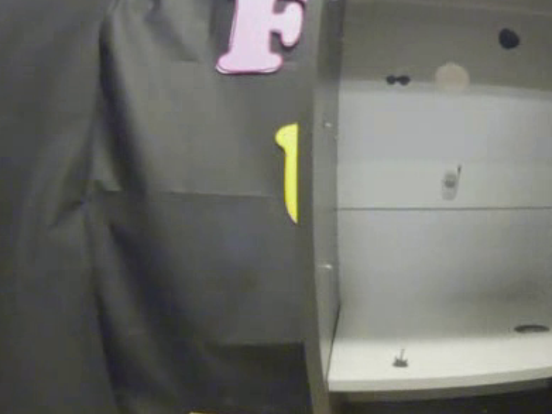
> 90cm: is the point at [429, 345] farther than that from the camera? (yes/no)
No
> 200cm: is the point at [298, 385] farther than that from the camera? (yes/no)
No
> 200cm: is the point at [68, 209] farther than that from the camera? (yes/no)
No
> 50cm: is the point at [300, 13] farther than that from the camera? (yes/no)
Yes
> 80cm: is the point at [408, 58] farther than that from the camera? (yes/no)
No
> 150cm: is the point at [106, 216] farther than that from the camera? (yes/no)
No
